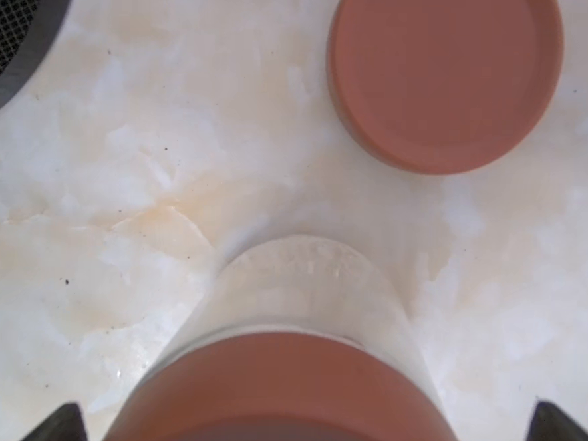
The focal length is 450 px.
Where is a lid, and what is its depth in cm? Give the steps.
Pixel: (447, 42)
Opposite edges: (331, 31), (560, 66)
Span in pixels = √((560 - 331)² + (66 - 31)²) = 232 px
Physical span ≈ 8.0 cm
Distance from the camera = focal length × physical span / span in pixels = 450 × 8.0 / 232 = 15.5 cm
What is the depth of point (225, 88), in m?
0.179
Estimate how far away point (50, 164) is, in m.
0.187
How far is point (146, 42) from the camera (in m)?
0.179
